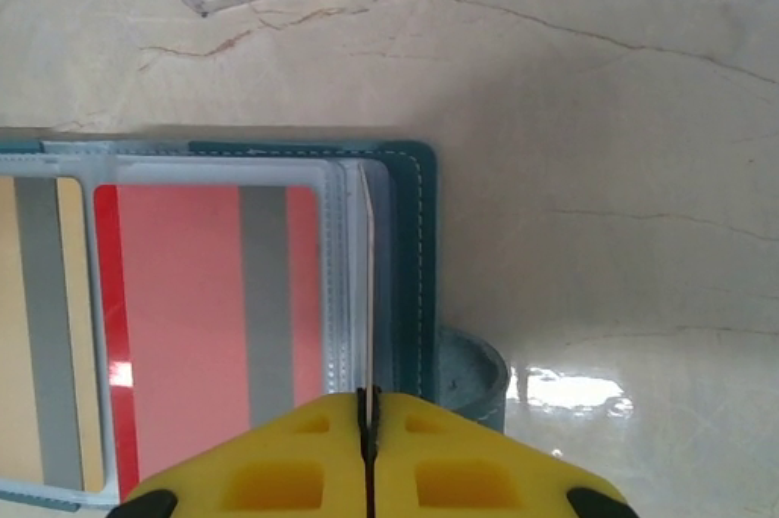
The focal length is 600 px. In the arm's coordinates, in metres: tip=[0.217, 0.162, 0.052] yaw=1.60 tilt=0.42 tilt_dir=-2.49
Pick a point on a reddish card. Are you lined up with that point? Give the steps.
Reddish card: pixel (209, 267)
Where the gripper would land: (414, 339)
Offset right in the image ~ -0.046 m
Offset up in the image ~ 0.015 m
Image right, in the arm's axes = (cos(yaw), sin(yaw)) = (cos(1.60), sin(1.60)) = (-0.029, 1.000)
Image up, in the arm's axes = (-sin(yaw), cos(yaw)) = (-1.000, -0.029)
Move = offset right * image right + offset up * image up = -0.046 * (-0.029, 1.000) + 0.015 * (-1.000, -0.029) = (-0.014, -0.046) m
Target = tip + move = (0.217, 0.162) + (-0.014, -0.046) = (0.203, 0.116) m
Distance to move = sqrt((-0.014)**2 + (-0.046)**2) = 0.048 m
Lined up (within 0.02 m)? 0.048 >= 0.02, so no
